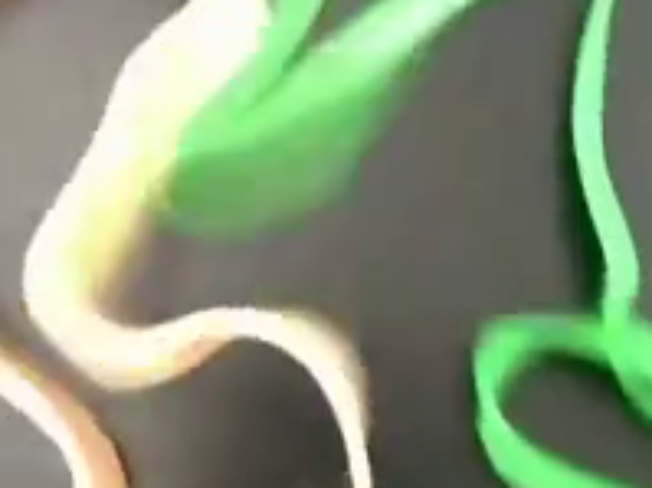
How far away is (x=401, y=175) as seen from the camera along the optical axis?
0.144 meters

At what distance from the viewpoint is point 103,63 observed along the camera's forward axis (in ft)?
0.479

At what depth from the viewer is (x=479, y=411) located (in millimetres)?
137

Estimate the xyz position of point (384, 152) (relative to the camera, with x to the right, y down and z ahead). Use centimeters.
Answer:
(0.8, -1.2, 14.4)

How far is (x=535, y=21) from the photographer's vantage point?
148 millimetres

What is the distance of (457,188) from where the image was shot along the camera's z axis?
144 millimetres

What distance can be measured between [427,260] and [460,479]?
2.9cm

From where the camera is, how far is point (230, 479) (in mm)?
136

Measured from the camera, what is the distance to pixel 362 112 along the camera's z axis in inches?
5.70

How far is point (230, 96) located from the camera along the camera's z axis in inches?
5.63

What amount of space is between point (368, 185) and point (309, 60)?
0.019 meters

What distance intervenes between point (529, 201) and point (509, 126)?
0.035 ft

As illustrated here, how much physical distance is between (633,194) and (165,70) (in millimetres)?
65

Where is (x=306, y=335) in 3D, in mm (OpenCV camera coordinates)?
(-3, 12, 139)

